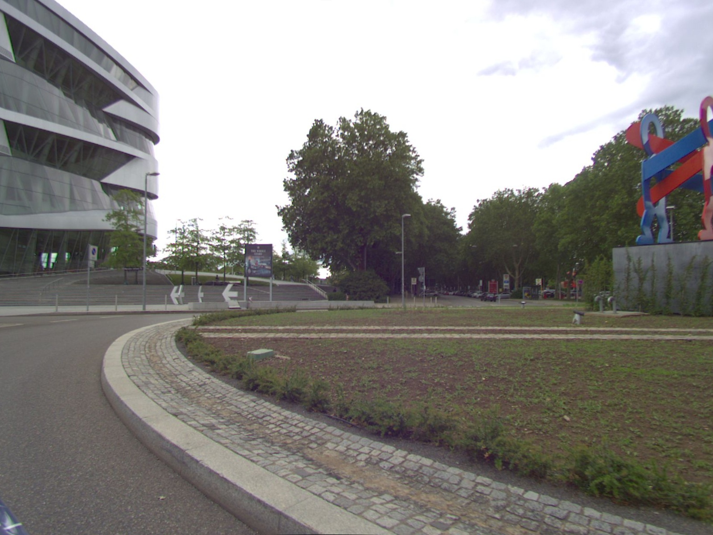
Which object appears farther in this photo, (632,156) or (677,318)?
(632,156)

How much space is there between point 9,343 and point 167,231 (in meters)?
62.9

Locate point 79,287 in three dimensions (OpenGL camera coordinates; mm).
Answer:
(-33645, -2330, -51961)

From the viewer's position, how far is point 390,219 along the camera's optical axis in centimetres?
5508

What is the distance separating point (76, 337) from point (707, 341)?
46.4 feet

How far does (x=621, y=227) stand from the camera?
49241 millimetres

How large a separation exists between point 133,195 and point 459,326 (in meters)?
58.2

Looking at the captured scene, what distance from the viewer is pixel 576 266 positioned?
71.3 metres

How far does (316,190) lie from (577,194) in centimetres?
3284

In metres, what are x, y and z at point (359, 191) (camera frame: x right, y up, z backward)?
(0.32, 8.78, -53.30)

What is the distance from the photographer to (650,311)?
50.7 feet

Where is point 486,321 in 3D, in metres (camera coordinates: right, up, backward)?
(3.68, -1.48, -12.89)

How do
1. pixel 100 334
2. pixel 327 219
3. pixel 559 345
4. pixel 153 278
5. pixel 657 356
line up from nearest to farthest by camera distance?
1. pixel 657 356
2. pixel 559 345
3. pixel 100 334
4. pixel 327 219
5. pixel 153 278

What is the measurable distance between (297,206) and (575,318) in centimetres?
4114

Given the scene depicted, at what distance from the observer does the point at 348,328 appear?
11.5 meters

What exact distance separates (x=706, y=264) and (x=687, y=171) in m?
3.71

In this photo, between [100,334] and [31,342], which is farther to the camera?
[100,334]

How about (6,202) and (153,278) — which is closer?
(6,202)

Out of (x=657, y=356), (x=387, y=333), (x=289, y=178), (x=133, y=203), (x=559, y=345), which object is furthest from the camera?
(x=133, y=203)

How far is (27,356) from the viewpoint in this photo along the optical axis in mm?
8146

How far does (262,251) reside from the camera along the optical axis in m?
49.0

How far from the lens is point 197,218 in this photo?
209 ft

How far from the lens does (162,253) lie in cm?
6916
